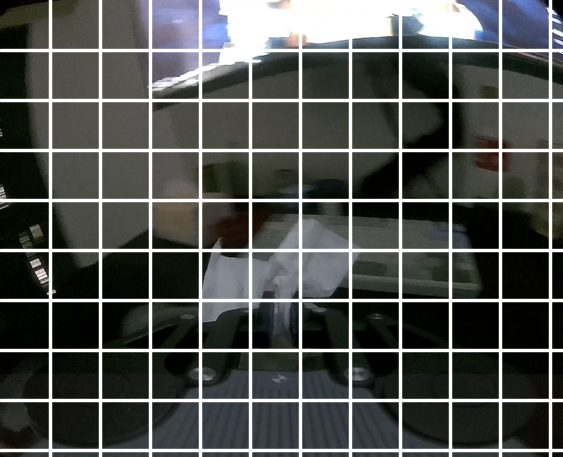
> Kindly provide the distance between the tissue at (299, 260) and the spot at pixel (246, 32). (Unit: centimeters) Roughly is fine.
27cm
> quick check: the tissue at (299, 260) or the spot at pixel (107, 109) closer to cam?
the tissue at (299, 260)
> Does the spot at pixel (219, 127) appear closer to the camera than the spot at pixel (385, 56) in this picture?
no
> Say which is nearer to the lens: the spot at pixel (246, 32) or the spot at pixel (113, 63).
the spot at pixel (246, 32)
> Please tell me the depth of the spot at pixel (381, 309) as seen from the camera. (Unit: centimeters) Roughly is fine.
25cm
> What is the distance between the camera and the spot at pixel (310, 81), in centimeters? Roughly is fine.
47cm
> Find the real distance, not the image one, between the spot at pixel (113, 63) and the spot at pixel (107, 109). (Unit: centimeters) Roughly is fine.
17cm
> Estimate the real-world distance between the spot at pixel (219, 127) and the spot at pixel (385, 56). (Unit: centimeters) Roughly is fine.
49cm
